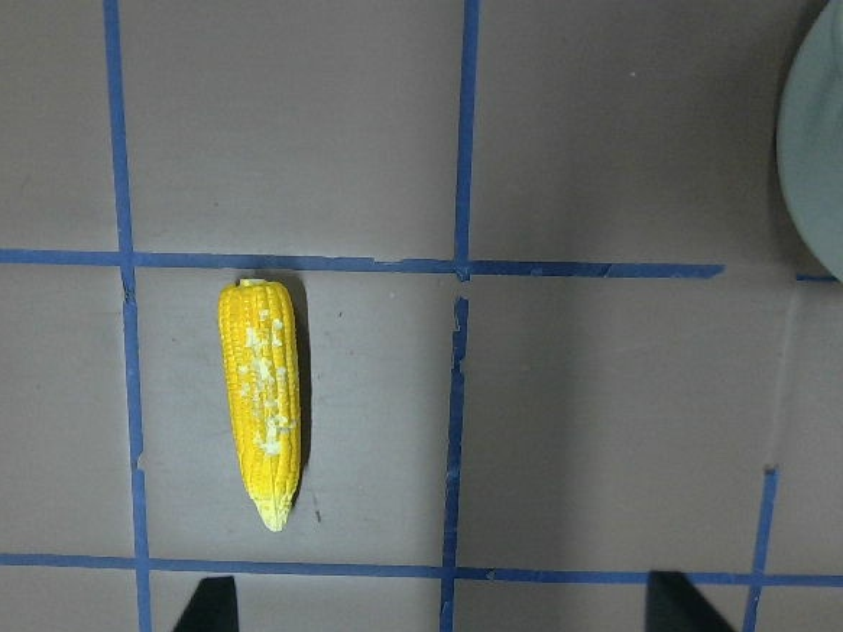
Need to align with the corn at (256, 311): what's my horizontal and vertical correction?
9.8 cm to the left, 5.1 cm up
what's the forward distance to the corn at (256, 311) from the fingertips along the approach axis
28.4 cm
